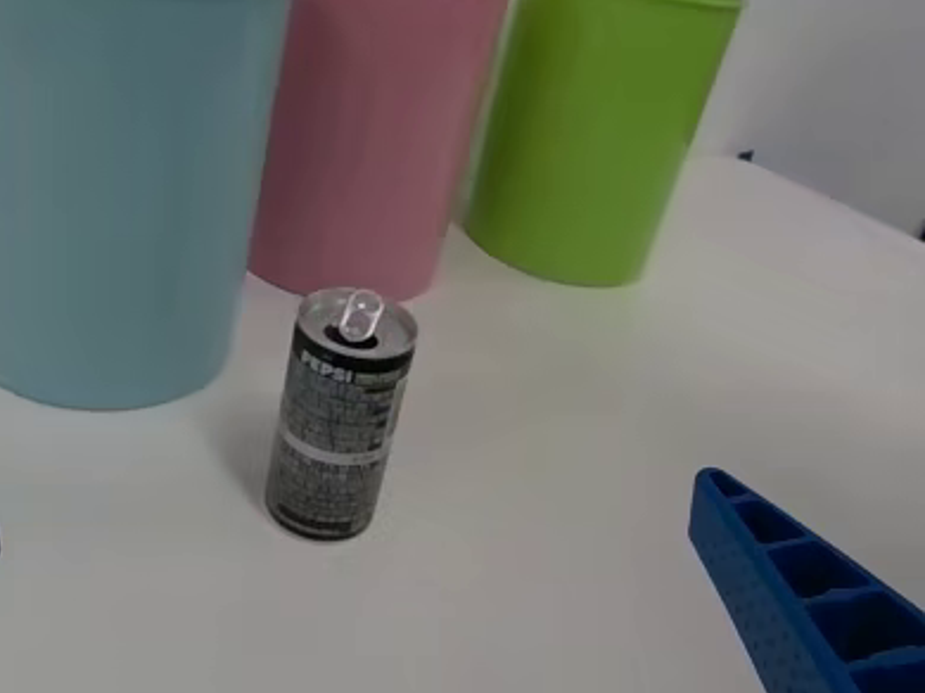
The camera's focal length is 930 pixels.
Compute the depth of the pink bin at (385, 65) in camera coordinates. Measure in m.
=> Seen from the camera, the pink bin at (385, 65) lies at a depth of 0.546 m.
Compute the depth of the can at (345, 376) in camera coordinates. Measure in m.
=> Seen from the camera, the can at (345, 376) lies at a depth of 0.380 m.
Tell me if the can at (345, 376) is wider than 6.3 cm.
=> Nope
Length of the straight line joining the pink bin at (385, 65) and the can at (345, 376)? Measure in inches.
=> The segment joining the pink bin at (385, 65) and the can at (345, 376) has a length of 9.1 in.
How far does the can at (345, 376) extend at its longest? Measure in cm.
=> Physically, the can at (345, 376) is about 11.3 cm in length.
